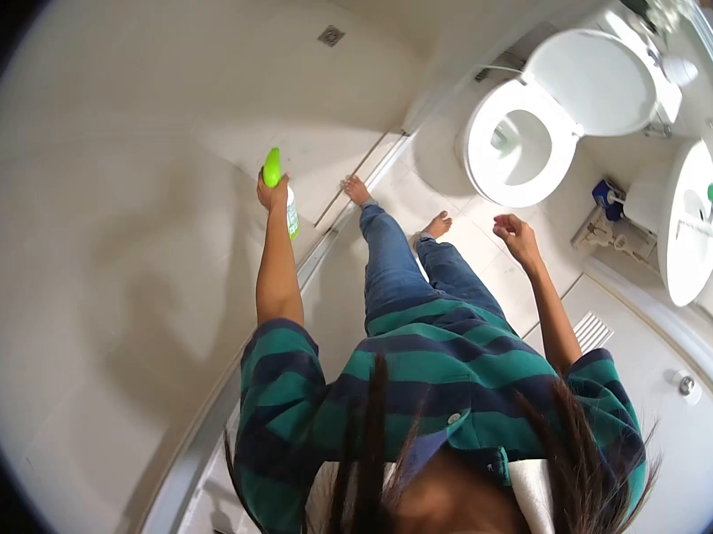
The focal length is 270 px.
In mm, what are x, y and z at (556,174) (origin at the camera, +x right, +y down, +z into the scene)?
(632, -295, 663)

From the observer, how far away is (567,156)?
0.632m

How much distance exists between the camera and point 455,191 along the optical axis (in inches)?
43.63

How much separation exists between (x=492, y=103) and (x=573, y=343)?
671 millimetres

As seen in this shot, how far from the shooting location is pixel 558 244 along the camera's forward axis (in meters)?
1.092

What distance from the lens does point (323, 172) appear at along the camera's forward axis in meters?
1.142

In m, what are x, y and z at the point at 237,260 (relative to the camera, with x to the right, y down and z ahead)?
(-0.322, -0.016, 0.689)

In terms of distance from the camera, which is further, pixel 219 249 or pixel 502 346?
pixel 219 249

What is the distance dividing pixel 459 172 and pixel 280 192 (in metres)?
0.861

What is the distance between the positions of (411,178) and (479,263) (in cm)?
49.9

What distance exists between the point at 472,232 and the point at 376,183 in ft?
1.581

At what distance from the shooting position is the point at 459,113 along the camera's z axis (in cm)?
94.4

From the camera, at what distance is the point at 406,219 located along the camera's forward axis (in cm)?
118.3

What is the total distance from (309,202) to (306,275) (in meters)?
0.509

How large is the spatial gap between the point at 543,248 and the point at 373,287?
1048 millimetres

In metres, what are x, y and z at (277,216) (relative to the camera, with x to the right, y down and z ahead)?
(-0.149, -0.095, 0.493)

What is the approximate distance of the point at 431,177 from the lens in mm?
1104

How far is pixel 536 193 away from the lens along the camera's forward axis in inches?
27.68

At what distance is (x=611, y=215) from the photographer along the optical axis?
2.982 feet
